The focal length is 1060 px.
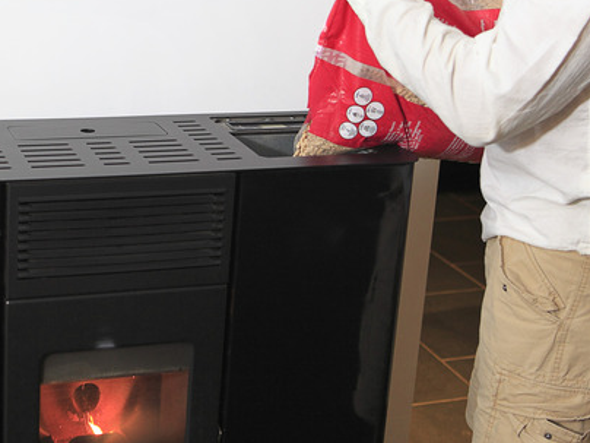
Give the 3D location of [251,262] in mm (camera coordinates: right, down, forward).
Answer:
(-58, 55, 1431)

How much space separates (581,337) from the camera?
54.1 inches

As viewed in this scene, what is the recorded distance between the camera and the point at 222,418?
1.49 m

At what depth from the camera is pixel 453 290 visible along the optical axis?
352 centimetres

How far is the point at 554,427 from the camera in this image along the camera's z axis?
1.40 m

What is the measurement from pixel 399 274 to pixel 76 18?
0.62 meters

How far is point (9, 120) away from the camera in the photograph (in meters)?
1.56

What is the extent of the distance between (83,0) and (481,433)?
853 mm

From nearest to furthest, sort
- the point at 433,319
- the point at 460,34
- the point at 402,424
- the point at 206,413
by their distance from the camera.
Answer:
the point at 460,34 → the point at 206,413 → the point at 402,424 → the point at 433,319

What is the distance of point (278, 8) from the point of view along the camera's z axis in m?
1.73

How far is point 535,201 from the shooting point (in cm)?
135

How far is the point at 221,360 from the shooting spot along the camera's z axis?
1.46 meters

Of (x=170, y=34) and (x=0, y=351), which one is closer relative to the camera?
(x=0, y=351)

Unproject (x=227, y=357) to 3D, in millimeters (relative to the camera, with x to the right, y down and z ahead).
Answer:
(-94, 187, 1468)

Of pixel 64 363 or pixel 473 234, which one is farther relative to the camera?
pixel 473 234

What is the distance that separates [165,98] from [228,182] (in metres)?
0.38

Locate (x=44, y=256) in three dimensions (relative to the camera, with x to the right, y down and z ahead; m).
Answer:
(-0.31, 0.04, 1.31)

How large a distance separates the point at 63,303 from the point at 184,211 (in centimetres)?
19

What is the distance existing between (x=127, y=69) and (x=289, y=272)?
0.45 meters

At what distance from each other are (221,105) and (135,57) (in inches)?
6.9

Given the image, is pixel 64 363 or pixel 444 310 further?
pixel 444 310

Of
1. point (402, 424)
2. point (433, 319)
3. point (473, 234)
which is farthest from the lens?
point (473, 234)

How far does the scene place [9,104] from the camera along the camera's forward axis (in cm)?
160
